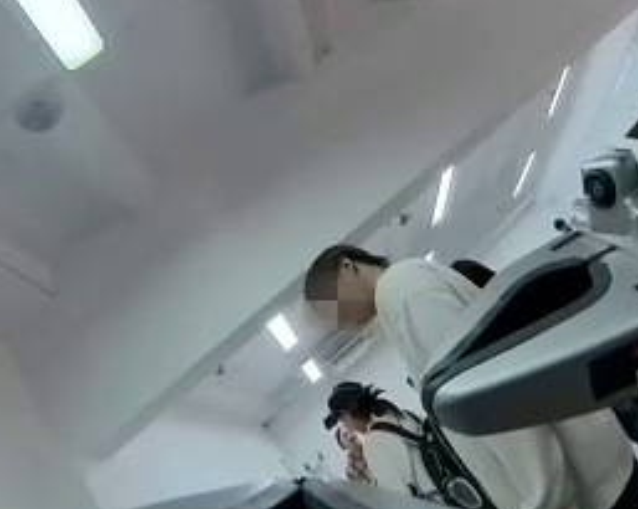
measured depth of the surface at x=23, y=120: 46.8 in
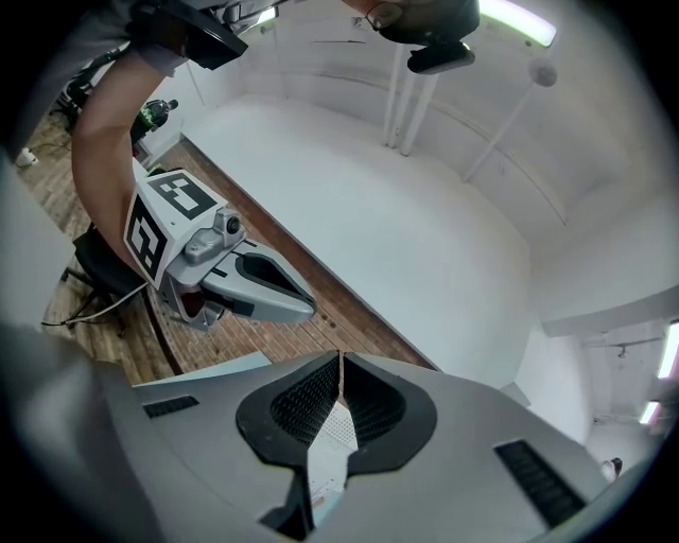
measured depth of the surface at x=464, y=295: 36.0 in
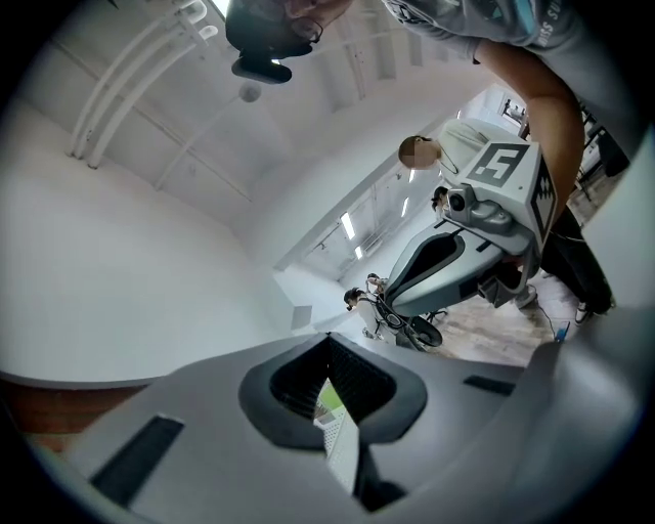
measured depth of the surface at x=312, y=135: 74.3 in
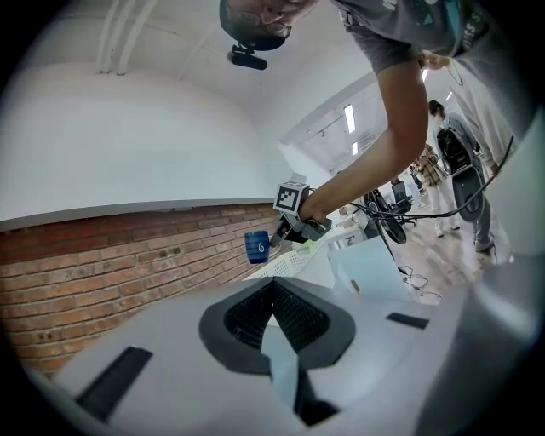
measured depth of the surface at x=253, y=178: 43.7 in
